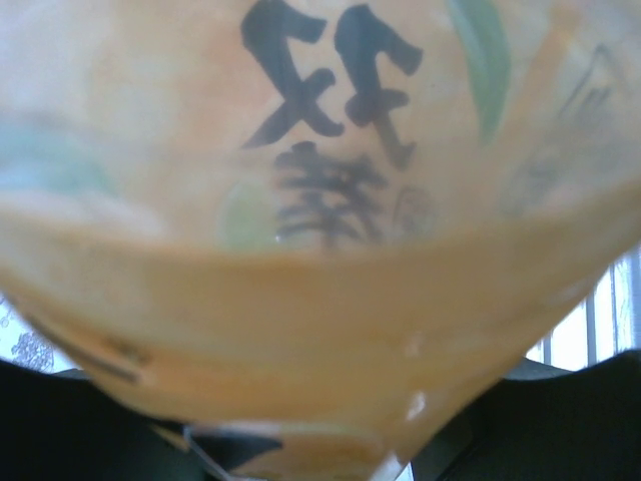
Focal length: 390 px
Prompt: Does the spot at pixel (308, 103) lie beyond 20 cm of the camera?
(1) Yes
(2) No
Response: (1) Yes

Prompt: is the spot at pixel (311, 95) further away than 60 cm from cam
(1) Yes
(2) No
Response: (2) No

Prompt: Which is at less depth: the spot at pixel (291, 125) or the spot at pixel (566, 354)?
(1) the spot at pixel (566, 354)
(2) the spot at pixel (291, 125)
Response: (1) the spot at pixel (566, 354)

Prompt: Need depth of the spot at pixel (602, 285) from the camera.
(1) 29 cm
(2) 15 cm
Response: (1) 29 cm

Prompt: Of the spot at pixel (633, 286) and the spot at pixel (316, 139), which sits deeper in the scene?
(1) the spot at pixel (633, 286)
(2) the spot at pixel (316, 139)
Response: (2) the spot at pixel (316, 139)

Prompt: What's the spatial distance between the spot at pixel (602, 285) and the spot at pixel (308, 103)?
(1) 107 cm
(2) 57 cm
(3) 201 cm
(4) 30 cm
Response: (4) 30 cm

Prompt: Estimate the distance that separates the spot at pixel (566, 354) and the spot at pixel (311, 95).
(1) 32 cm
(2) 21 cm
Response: (1) 32 cm

